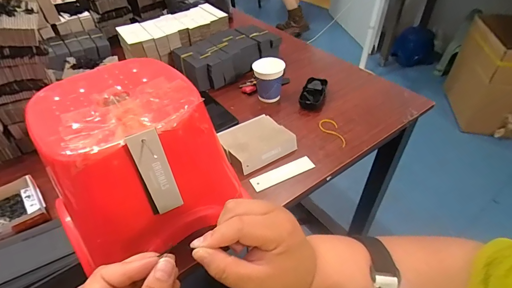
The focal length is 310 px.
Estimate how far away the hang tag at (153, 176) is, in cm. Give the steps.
Endpoints: (139, 133), (173, 209)
Actual size ≈ 9.8 cm
Size in the image = √((173 − 139)² + (209 − 133)²) = 83 px
Depth = focal length × actual size / size in the image = 310 × 9.8 / 83 = 36.6 cm
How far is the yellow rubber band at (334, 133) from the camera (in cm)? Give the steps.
Endpoints: (318, 122), (346, 143)
Actual size ≈ 7.4 cm
Size in the image = √((346 − 318)² + (143 − 122)²) = 35 px
Depth = focal length × actual size / size in the image = 310 × 7.4 / 35 = 65.5 cm
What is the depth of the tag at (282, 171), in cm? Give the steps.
Endpoints: (252, 186), (311, 161)
Actual size ≈ 12.2 cm
Size in the image = √((311 − 252)² + (186 − 161)²) = 64 px
Depth = focal length × actual size / size in the image = 310 × 12.2 / 64 = 59.1 cm
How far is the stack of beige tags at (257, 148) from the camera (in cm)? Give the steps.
Endpoints: (217, 134), (297, 148)
Actual size ≈ 16.5 cm
Size in the image = √((297 − 217)² + (148 − 134)²) = 81 px
Depth = focal length × actual size / size in the image = 310 × 16.5 / 81 = 63.1 cm
